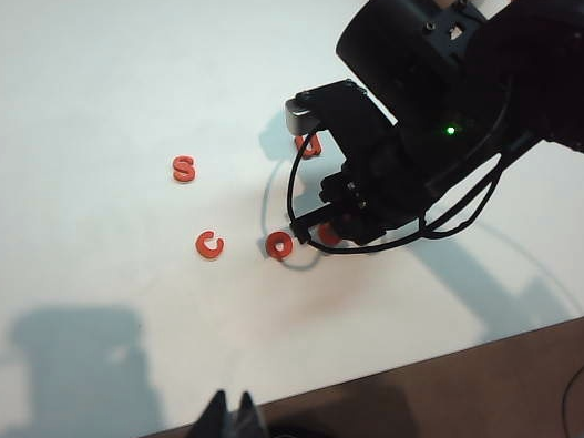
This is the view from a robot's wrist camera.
Input: Find the depth of the spot at pixel (336, 427). Use centimeters.
Output: roughly 113 cm
Input: Find the depth of the spot at pixel (526, 418). Use centimeters.
Output: roughly 124 cm
Input: Estimate depth: the spot at pixel (106, 131). Use centimeters.
Output: roughly 45 cm
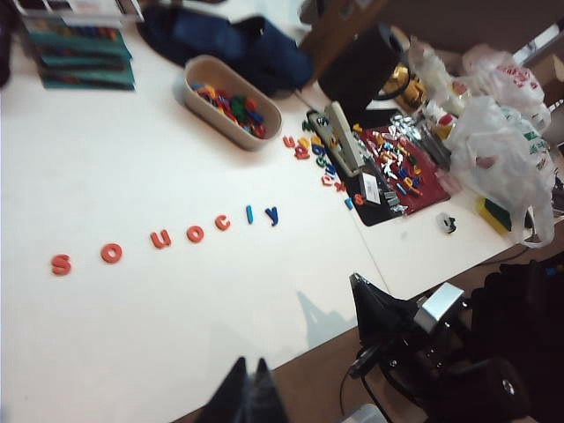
Input: Find the depth of the spot at pixel (508, 65). Use centimeters.
Output: roughly 138 cm
Input: Find the depth of the spot at pixel (236, 404). Use centimeters.
Output: roughly 8 cm
Input: Estimate depth: the spot at pixel (322, 142). Use centimeters.
Output: roughly 85 cm
